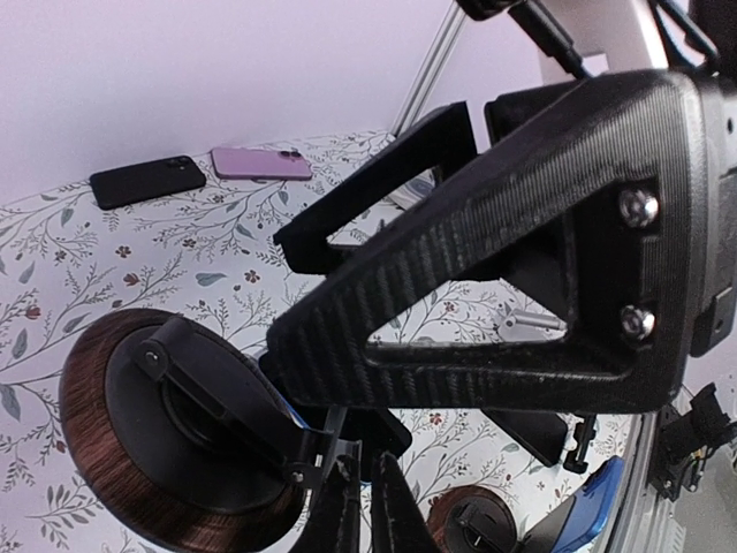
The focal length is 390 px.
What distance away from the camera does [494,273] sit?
0.436ft

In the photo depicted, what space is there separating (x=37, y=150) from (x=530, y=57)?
0.782 metres

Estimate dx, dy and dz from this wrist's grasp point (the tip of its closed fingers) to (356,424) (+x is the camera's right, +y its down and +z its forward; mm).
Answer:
(-8, 79, 225)

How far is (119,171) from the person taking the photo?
42.2cm

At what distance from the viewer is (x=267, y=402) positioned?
11.9 centimetres

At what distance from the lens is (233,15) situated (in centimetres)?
39.7

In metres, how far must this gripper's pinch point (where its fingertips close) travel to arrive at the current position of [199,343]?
0.062

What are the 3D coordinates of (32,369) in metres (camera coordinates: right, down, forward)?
(-0.275, 0.081, 0.238)

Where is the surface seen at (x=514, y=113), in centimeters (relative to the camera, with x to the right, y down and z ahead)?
(4.4, -4.7, 10.4)

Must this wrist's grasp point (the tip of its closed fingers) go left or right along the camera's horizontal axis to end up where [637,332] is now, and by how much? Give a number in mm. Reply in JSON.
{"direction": "right", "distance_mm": 48}

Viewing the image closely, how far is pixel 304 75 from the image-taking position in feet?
1.816

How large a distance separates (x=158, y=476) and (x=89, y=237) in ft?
1.207

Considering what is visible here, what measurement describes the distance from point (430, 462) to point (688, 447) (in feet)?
1.403

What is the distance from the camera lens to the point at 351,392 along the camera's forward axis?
0.062m

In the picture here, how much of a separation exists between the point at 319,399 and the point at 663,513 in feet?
1.940

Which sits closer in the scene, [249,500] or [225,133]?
[249,500]

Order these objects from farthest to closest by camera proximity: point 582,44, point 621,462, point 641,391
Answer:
1. point 621,462
2. point 582,44
3. point 641,391

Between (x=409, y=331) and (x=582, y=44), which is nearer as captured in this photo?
(x=582, y=44)

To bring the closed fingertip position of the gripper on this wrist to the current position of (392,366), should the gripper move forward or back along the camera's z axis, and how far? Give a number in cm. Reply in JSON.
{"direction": "back", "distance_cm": 3.2}

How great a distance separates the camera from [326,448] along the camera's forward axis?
0.109 m

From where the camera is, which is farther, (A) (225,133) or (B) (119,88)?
(A) (225,133)

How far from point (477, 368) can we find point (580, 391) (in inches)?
0.85

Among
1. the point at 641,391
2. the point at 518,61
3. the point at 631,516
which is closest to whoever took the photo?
the point at 641,391

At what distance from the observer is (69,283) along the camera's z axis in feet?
0.999

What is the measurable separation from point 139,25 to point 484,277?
439mm

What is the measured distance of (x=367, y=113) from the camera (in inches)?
28.68

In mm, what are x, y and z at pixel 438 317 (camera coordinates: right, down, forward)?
(88, 56, 464)
